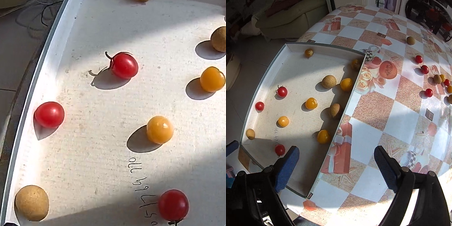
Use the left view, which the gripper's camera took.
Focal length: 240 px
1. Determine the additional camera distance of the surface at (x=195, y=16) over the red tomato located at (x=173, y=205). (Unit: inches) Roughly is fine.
4 in
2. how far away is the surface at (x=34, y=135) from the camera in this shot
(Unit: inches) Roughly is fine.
7 in
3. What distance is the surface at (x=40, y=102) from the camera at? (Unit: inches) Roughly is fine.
8 in
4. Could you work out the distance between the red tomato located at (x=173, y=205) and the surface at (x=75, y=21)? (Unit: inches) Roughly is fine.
8 in
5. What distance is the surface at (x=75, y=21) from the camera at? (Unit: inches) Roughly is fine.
10 in
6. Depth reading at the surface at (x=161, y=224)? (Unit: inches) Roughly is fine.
6 in
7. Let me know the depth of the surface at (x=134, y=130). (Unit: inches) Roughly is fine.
7 in
